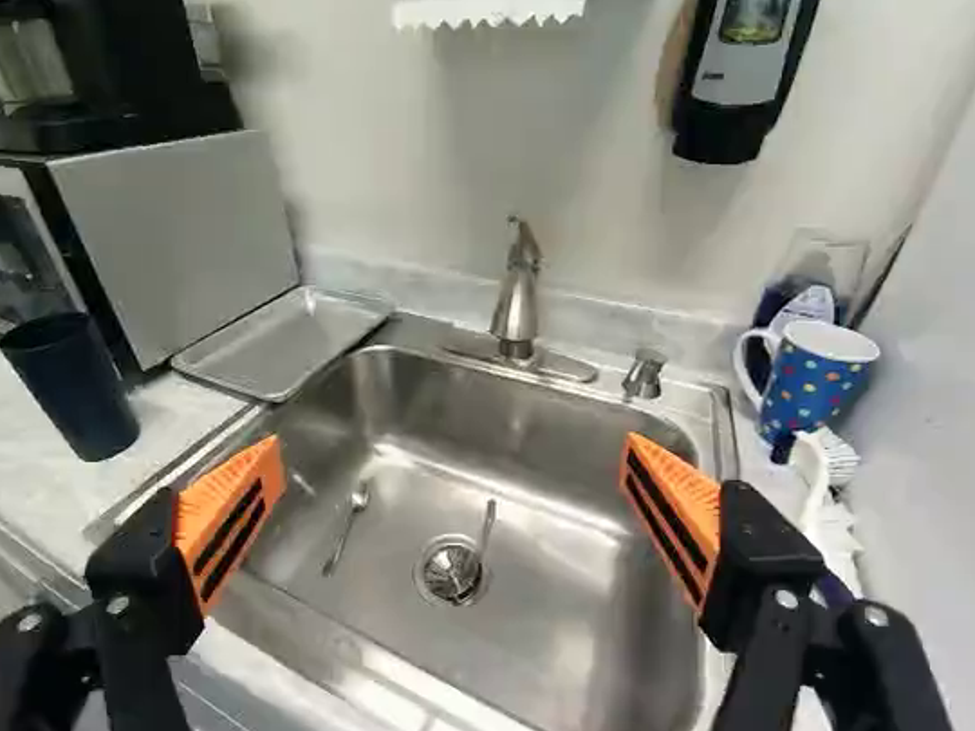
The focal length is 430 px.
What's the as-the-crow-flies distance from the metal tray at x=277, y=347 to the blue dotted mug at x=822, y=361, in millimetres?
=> My estimate is 736 millimetres.
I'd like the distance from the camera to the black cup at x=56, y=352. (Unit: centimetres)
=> About 42.9 centimetres.
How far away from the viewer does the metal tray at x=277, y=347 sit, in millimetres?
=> 721 millimetres or so.
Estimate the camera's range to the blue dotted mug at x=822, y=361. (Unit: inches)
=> About 17.3 inches from the camera.
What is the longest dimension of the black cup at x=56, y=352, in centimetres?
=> I'd put the black cup at x=56, y=352 at 17.5 centimetres.
